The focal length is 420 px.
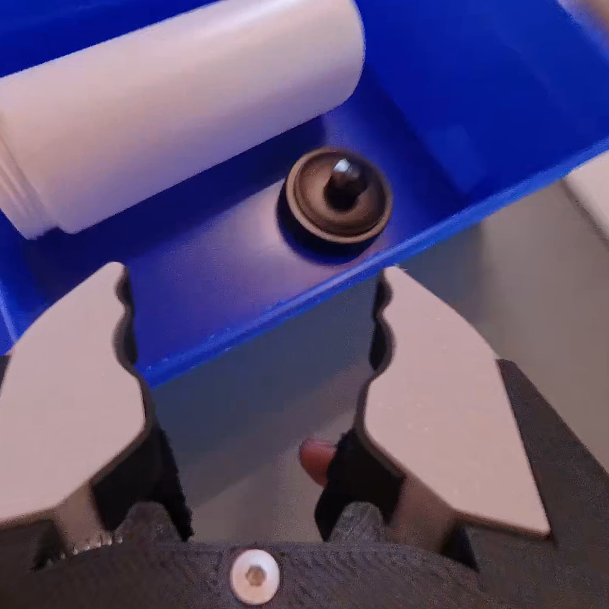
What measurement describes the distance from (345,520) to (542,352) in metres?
0.244

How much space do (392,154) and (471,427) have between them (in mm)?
242

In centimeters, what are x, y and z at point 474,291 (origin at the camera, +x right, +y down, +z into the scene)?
(10.0, -0.9, 26.8)

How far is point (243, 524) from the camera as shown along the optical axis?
196 millimetres

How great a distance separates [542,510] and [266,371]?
163 mm

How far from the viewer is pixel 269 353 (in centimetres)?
22.3

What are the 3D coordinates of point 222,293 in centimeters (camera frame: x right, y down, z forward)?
(-4.8, -0.7, 22.6)

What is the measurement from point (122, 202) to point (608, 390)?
0.966 feet

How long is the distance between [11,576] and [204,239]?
0.198 m

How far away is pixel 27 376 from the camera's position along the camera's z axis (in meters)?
0.076

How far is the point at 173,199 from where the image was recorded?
0.773 ft

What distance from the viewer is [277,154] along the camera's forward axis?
0.263 meters

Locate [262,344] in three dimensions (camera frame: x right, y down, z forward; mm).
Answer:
(-25, 21, 224)

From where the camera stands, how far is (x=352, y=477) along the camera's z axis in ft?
0.256

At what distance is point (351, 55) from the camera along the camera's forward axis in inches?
9.06

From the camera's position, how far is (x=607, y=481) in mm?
74

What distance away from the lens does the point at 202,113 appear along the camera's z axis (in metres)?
0.193
